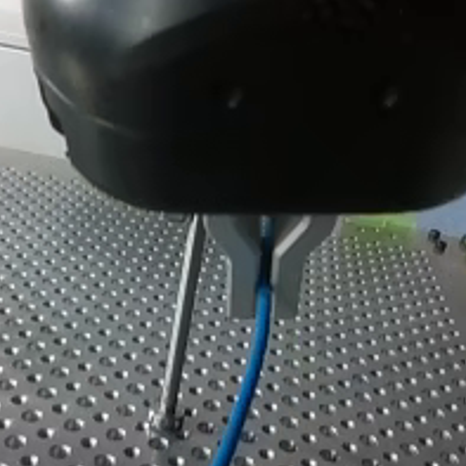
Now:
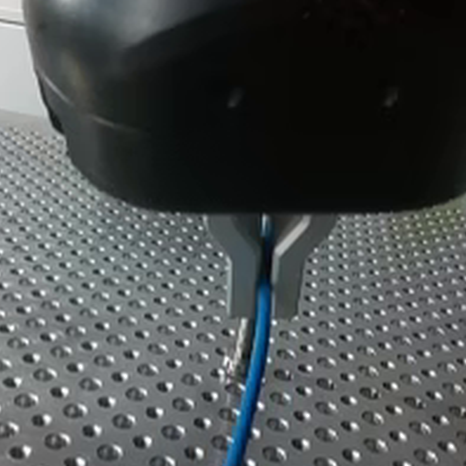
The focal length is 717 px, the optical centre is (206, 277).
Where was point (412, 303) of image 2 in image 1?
[342, 349]
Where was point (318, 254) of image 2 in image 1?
hidden
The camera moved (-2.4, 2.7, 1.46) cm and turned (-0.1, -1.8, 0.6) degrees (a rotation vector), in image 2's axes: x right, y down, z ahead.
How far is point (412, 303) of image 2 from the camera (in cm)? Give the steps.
Same point in image 1: (342, 349)
Lens distortion: small
Without the rotation = (342, 349) rotated by (0.1, 1.8, -0.6) degrees = (366, 347)
Shift in x = 366 - 412 = -46 px
Pixels from centre = 366 - 206 = 160 px
Depth = (focal length * move right - pixels from centre * move ahead) / shift = (717 * (-2.4) - 160 * 1.46) / (-46) = (-1720.8 - 233.6) / (-46) = -1954.4 / (-46) = 42.5 cm
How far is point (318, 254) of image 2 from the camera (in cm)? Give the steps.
Same point in image 1: hidden, so can't triangulate
Depth by eye ~ 48.1 cm
